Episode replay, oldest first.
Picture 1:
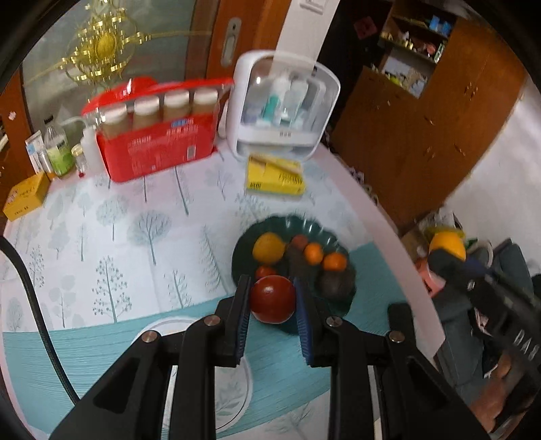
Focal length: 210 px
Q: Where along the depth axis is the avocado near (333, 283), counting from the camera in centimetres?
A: 32.6
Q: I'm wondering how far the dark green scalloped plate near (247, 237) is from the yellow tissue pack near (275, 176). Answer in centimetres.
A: 15.5
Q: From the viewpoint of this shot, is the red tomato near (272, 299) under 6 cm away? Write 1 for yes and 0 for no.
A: 0
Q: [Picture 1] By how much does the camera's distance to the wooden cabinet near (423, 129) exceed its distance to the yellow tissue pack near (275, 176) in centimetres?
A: 74.1
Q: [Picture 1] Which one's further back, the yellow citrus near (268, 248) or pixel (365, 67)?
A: pixel (365, 67)
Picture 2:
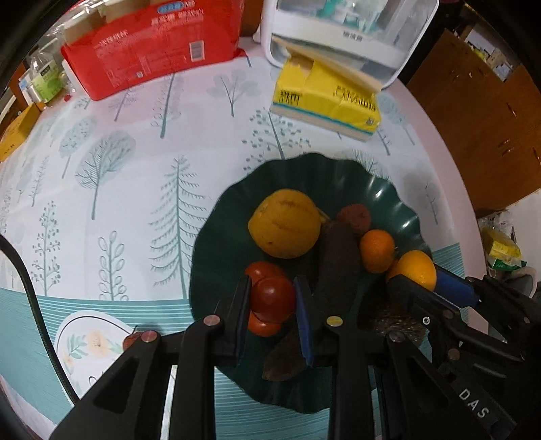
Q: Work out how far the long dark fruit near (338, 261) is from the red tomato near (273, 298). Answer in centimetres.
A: 7.1
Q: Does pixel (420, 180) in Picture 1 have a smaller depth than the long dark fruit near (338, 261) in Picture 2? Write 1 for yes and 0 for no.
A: 0
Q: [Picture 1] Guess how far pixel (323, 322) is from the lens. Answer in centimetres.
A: 8.0
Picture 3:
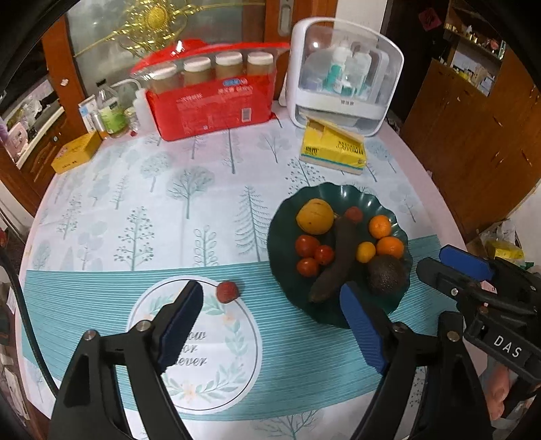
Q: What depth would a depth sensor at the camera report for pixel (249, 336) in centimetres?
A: 24.5
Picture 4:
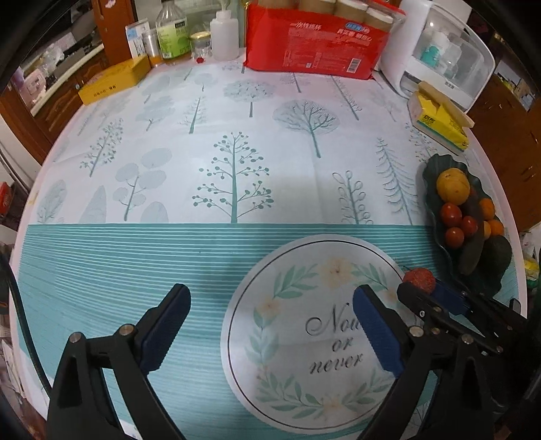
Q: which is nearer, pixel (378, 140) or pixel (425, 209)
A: pixel (425, 209)
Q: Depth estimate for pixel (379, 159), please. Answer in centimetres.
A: 24.4
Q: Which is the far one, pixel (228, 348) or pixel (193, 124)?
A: pixel (193, 124)
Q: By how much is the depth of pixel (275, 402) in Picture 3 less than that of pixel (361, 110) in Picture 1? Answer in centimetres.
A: 144.4
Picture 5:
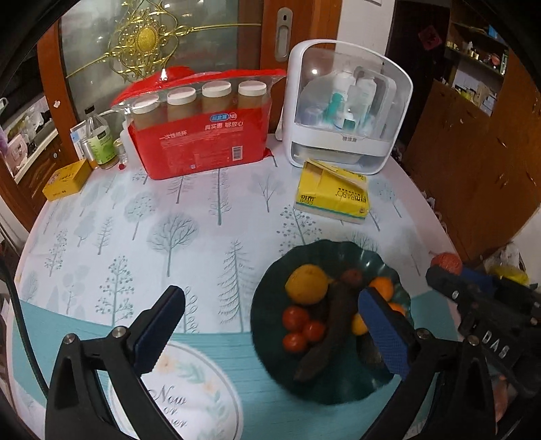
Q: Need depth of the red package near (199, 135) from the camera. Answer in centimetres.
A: 35.0
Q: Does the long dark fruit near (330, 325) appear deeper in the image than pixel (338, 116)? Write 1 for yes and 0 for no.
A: 0
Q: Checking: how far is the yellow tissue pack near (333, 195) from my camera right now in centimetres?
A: 33.7
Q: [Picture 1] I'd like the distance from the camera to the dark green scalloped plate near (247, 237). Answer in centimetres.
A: 37.8
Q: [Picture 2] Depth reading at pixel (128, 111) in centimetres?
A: 21.3
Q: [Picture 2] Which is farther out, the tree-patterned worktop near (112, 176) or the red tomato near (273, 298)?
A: tree-patterned worktop
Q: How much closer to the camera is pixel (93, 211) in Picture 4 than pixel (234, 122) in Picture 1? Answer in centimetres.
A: 25.0
